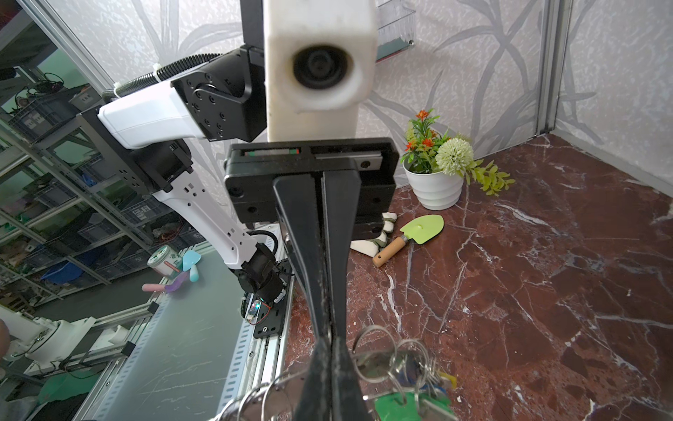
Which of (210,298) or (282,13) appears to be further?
(210,298)

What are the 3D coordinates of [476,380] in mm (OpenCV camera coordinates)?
(207, 218, 328)

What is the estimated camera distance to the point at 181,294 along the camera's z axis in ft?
2.501

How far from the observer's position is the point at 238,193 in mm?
131

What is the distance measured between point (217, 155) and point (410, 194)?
0.588 m

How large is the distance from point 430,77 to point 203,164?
69.9cm

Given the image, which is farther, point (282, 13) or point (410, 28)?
point (410, 28)

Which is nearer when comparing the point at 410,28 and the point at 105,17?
the point at 410,28

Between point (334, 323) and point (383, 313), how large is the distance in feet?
1.269

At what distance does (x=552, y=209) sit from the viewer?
1.494 feet

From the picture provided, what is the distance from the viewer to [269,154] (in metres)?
0.131

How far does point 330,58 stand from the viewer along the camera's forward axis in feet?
0.241

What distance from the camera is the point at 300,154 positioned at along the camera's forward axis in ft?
0.429

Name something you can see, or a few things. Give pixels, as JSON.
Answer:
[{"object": "keyring", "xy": [284, 395]}, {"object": "green tag", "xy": [396, 405]}]

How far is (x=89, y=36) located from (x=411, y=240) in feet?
2.897

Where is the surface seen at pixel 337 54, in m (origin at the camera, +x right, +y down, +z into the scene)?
(0.003, -0.045, 0.072)

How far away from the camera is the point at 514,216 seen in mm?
479

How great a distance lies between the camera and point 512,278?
39.9 centimetres
